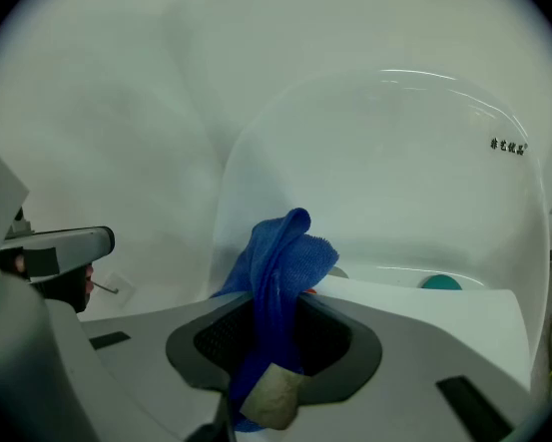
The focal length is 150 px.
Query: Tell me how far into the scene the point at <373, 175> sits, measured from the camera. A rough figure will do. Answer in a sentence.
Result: Measured from the camera, the point at <373, 175> is 0.12 metres away.
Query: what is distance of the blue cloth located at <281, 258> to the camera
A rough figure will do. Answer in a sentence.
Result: Looking through the camera, the blue cloth located at <281, 258> is about 0.10 metres away.
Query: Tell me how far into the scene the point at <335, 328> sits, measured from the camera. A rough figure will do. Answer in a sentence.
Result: The scene depth at the point at <335, 328> is 0.06 metres.
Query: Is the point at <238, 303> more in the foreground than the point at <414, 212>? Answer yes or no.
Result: Yes
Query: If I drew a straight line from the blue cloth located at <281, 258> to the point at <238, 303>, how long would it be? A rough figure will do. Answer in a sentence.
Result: The vector from the blue cloth located at <281, 258> to the point at <238, 303> has a length of 0.04 metres.
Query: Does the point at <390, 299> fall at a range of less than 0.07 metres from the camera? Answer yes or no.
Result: No
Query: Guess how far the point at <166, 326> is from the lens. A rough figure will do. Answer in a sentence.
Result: In this image, the depth of the point at <166, 326> is roughly 0.05 metres.
